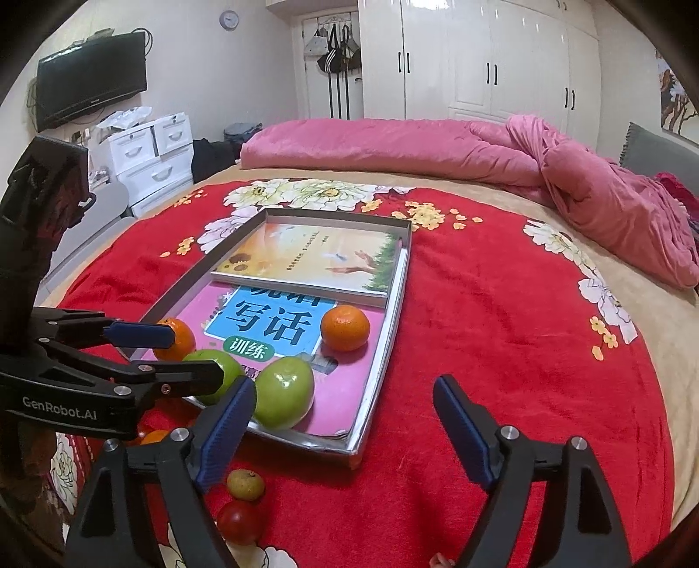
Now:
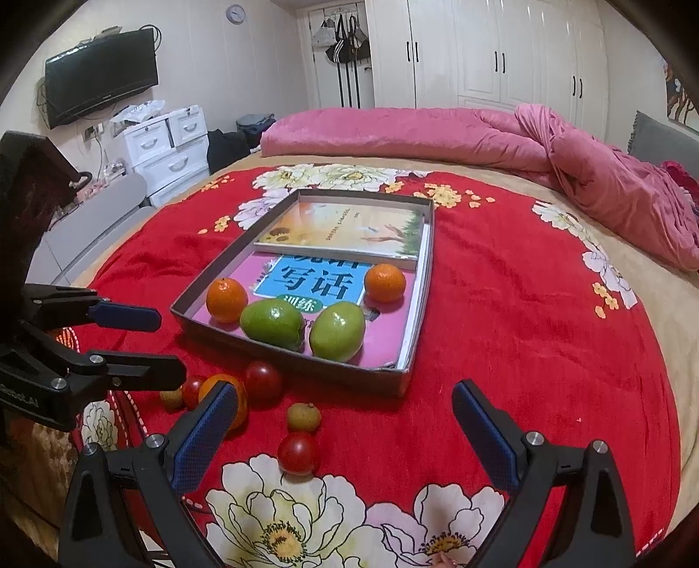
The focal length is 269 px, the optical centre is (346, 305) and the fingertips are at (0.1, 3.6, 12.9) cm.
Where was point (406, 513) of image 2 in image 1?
out of view
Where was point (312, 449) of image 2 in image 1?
[252, 519]
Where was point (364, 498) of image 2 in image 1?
out of view
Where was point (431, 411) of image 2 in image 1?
[387, 486]
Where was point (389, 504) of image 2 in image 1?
out of view
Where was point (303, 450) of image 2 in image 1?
[242, 521]
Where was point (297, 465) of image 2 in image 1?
[236, 535]
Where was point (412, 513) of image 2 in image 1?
out of view
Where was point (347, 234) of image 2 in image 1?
[311, 263]
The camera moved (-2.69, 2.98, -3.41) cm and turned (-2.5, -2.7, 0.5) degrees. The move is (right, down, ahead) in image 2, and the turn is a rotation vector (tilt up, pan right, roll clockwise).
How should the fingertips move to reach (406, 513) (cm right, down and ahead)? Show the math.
Same point in image 1: out of view, so can't triangulate
Estimated depth: about 12.1 cm
Right of the camera: about 3.5 cm
Down from the camera: about 12.4 cm
Offset = (right, down, depth) - fingertips = (3.5, 12.4, 12.1) - (0.1, 3.6, 12.9) = (3.4, 8.8, -0.8) cm
Between the fingers? no
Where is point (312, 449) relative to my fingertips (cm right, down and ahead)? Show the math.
Same point in image 1: (252, 519)
Lens distortion: too large to triangulate
Estimated depth: about 15.2 cm
Right of the camera: about -2.2 cm
Down from the camera: about 9.1 cm
Offset = (right, down, depth) - fingertips = (-2.2, 9.1, 15.2) - (0.1, 3.6, 12.9) = (-2.3, 5.5, 2.3) cm
Between the fingers? no
